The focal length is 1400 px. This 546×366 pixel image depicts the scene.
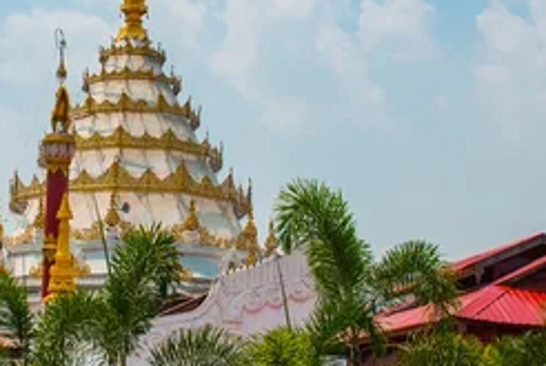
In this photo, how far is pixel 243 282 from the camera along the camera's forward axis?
3101 cm

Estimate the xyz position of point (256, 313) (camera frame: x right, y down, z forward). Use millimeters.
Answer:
(-369, 2863, 30809)

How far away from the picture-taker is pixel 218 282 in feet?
102

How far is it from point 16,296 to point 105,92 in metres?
41.6

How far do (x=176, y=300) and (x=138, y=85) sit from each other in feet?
66.7

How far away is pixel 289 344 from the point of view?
16.2 meters

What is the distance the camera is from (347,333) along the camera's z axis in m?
18.4

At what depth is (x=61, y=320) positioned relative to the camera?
16.4m

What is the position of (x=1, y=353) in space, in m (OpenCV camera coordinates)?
(-3.23, 2.04, 16.49)

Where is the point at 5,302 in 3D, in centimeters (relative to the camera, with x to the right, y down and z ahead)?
(-320, 144, 1664)

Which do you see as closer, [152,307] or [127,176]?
[152,307]

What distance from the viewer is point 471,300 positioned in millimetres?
32183

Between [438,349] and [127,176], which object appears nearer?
[438,349]

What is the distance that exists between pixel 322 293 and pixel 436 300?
55.8 inches

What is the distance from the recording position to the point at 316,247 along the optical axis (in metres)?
17.9

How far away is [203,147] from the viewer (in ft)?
190

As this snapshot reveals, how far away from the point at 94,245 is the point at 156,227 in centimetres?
3609

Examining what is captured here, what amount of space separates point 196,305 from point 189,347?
19.9 metres

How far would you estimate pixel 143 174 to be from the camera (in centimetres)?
5480

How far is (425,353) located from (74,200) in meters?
37.8
